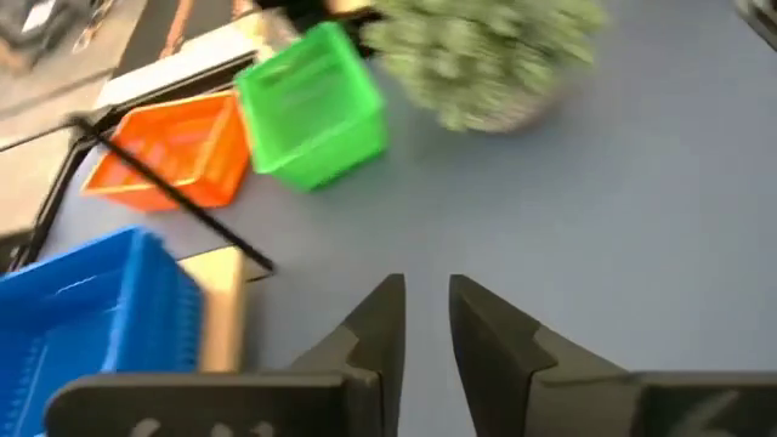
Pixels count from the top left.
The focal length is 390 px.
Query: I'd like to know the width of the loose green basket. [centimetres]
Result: 12 centimeters
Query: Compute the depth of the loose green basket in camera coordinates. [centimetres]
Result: 41 centimeters
